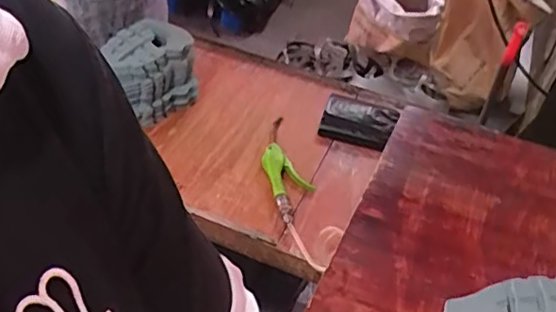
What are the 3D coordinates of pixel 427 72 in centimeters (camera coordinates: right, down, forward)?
(55.5, -31.2, 219.4)

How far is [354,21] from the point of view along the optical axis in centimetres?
253.5

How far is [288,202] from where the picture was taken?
979mm

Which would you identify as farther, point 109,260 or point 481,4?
point 481,4

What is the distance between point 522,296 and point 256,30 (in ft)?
6.352

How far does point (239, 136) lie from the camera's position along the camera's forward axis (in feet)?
3.582

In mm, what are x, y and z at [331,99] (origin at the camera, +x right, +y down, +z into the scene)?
(103, -110, 1147)

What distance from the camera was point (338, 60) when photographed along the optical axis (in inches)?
82.62

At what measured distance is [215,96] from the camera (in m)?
1.175

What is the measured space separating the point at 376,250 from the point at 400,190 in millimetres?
100

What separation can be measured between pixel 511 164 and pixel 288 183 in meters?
0.373

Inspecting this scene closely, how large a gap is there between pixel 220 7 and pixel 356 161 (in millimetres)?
1737

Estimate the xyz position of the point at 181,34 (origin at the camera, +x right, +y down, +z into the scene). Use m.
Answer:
(-0.174, -0.219, 1.066)

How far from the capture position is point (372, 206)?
0.689m

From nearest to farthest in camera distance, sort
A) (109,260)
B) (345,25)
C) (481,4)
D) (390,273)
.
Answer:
(109,260) < (390,273) < (481,4) < (345,25)

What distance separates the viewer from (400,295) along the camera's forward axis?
1.948 feet

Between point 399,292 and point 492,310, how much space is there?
9.2 centimetres

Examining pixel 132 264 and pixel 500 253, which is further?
pixel 500 253

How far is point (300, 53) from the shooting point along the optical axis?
2.204 meters

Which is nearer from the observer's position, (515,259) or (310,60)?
(515,259)

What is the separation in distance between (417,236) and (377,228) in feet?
0.150

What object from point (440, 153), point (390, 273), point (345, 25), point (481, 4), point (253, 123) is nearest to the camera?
point (390, 273)

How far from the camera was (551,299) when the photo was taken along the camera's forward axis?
0.594 metres
